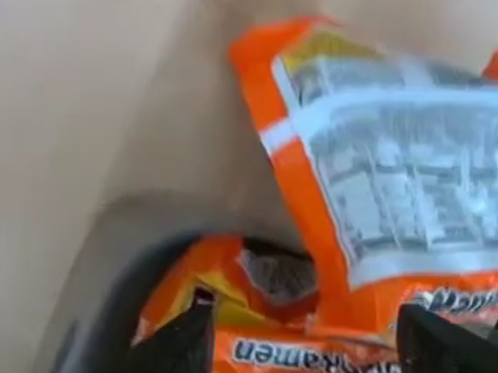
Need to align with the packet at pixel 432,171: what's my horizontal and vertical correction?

Right: 1.7 in / up: 0.9 in.

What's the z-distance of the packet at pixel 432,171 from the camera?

5.9 in.

